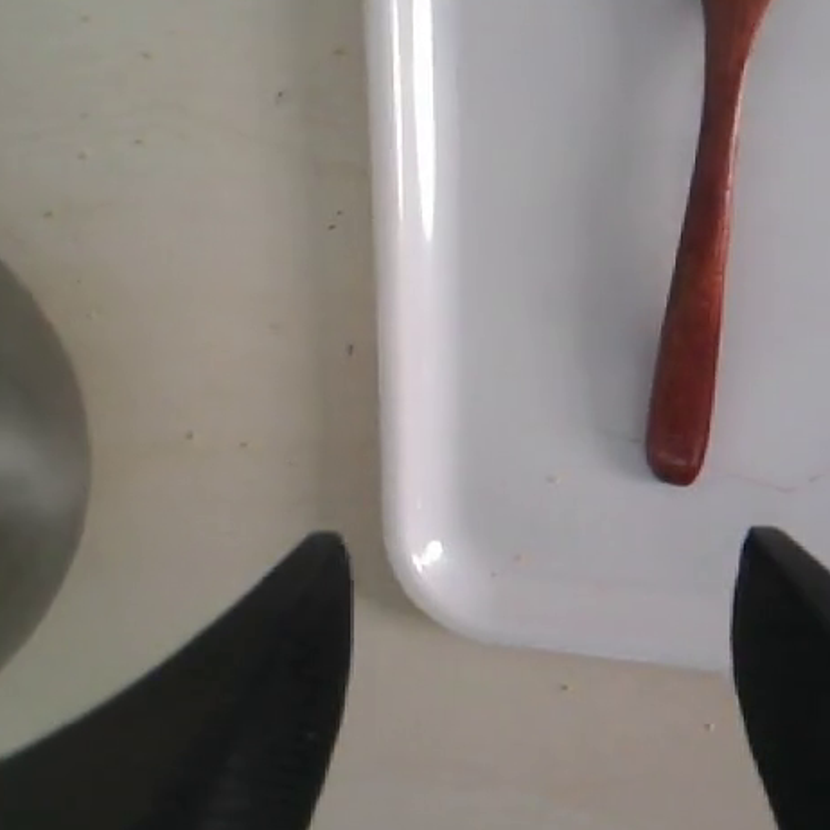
Q1. Can you confirm the jaws are lined up with the wooden spoon to within 3.7 cm? Write 1 for yes and 0 for no.
A1. 0

Q2. what depth is the wooden spoon at
Tell me briefly.
A2. Roughly 20.0 cm from the viewpoint.

